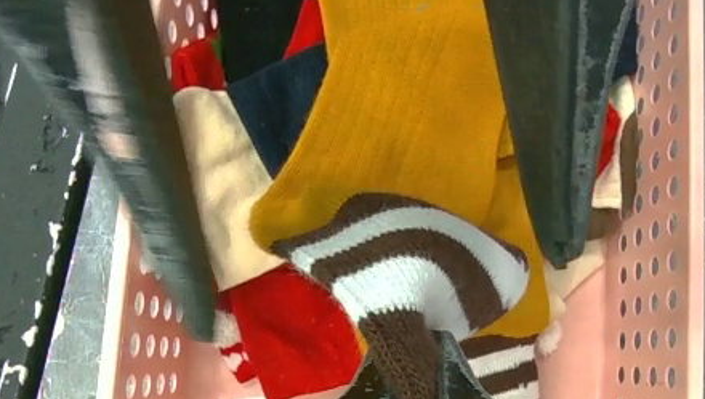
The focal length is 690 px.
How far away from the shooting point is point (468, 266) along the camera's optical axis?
5.37 inches

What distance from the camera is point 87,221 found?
0.336 metres

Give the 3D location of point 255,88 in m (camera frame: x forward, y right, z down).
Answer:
(0.292, -0.038, -0.044)

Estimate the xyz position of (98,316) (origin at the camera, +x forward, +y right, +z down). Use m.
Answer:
(0.326, -0.115, 0.054)

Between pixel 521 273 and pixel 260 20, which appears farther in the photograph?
pixel 260 20

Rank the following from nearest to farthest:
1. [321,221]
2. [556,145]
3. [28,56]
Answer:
[28,56]
[556,145]
[321,221]

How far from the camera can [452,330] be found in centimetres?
12.8

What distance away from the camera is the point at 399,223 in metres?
0.132

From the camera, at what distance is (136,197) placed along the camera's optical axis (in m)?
0.110

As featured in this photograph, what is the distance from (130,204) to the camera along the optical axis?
0.362ft

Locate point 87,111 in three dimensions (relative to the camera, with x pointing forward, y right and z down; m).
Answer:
(0.103, -0.037, -0.012)

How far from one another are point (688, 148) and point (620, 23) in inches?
6.60

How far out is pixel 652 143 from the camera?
0.284 meters

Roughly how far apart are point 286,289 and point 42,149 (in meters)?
0.142

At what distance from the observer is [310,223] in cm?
15.0

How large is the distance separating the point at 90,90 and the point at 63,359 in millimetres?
255

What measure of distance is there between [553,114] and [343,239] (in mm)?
44

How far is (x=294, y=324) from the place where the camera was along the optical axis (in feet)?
0.952

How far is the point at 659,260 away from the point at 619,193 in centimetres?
4.2

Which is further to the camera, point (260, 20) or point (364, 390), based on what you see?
point (260, 20)

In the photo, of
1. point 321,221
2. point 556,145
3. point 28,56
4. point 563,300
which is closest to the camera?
point 28,56

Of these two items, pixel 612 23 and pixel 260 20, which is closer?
pixel 612 23

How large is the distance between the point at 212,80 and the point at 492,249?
0.582 feet
